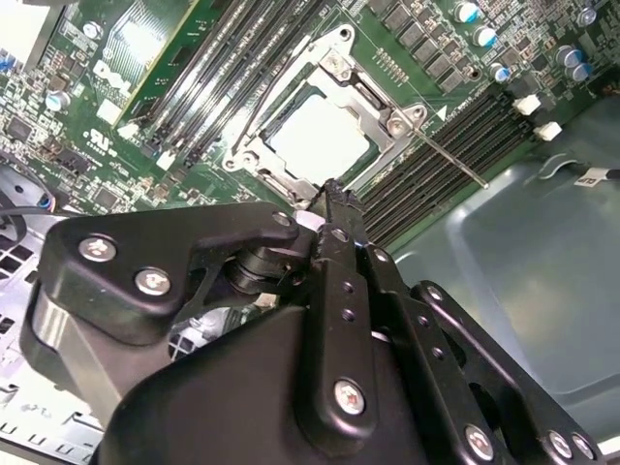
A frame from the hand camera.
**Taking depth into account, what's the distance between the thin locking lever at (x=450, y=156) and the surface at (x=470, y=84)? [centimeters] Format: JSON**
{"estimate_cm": 3.9}

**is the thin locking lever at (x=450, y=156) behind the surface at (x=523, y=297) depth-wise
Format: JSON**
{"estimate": true}

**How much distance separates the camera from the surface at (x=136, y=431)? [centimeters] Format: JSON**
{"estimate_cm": 4.9}

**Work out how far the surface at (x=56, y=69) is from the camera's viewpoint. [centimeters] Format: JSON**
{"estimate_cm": 19.8}

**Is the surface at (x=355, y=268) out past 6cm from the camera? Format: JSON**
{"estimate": true}

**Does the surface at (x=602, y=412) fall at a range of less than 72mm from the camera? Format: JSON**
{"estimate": false}

